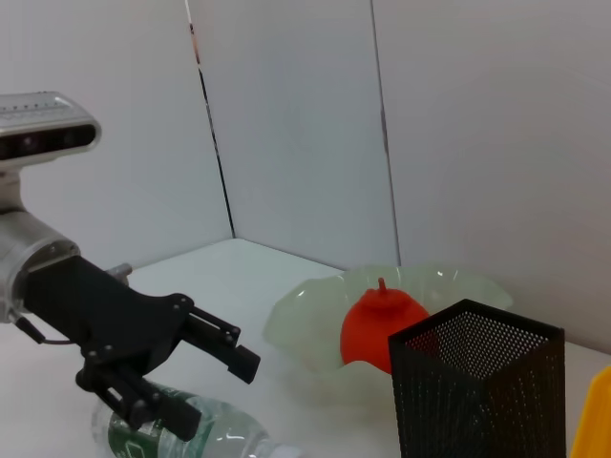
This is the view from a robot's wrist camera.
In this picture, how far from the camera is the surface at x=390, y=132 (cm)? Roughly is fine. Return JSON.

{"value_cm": 63}

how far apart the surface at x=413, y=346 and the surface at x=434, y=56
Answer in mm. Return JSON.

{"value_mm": 309}

